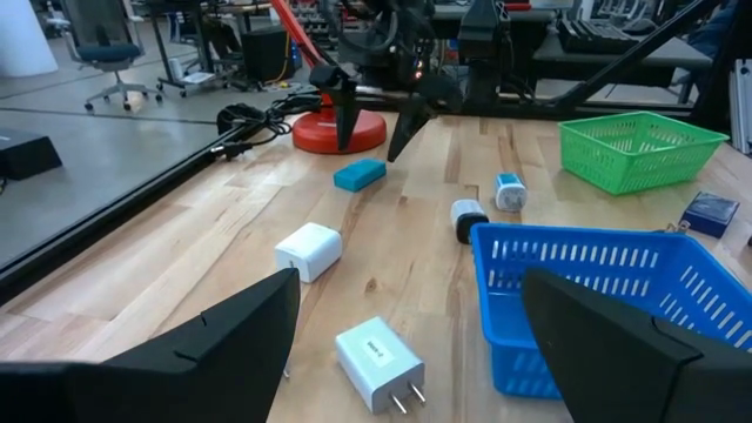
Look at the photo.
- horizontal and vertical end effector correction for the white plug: Left: 0in, down: 4in
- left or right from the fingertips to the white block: Left
